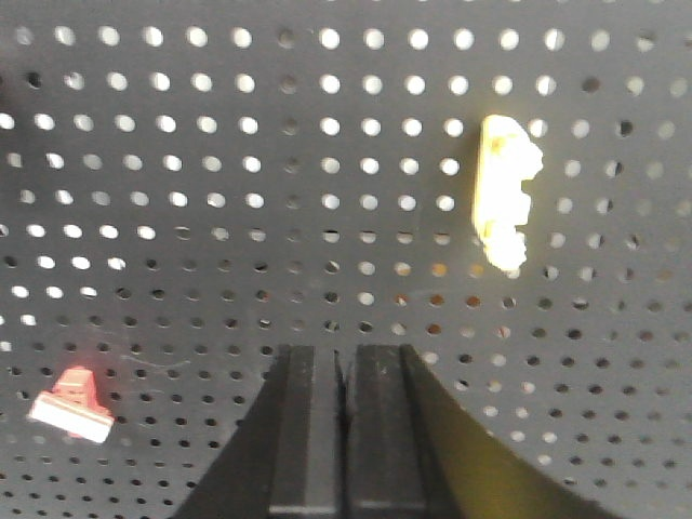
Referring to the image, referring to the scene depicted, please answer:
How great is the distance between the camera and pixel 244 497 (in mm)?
67

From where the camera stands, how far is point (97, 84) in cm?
21.1

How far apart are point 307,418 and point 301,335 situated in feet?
0.581

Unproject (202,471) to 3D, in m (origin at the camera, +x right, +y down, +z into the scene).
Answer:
(-0.081, 0.132, 0.310)

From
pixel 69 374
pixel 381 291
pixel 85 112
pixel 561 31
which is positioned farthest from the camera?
pixel 69 374

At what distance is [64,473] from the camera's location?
316 mm

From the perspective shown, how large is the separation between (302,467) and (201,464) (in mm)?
263

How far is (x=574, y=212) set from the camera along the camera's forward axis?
0.736 ft

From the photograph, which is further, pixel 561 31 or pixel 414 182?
pixel 414 182

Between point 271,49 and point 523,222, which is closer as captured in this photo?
point 271,49

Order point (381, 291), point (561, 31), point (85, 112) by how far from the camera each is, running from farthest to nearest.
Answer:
point (381, 291), point (85, 112), point (561, 31)

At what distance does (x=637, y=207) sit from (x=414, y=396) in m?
0.176

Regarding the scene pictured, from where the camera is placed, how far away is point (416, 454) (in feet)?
0.254

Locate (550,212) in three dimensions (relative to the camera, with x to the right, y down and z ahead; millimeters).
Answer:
(86, -13, 224)

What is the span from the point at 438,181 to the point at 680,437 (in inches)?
7.74

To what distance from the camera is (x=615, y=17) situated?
19.2 centimetres

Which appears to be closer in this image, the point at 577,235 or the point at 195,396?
the point at 577,235

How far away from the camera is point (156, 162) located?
0.223 meters

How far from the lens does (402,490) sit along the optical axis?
0.232 ft

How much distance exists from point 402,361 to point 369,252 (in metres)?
0.136

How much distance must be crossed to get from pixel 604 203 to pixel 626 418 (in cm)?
12.5

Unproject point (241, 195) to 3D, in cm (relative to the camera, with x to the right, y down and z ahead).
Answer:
(-4.4, -2.0, 22.7)

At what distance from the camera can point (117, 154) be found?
223 millimetres
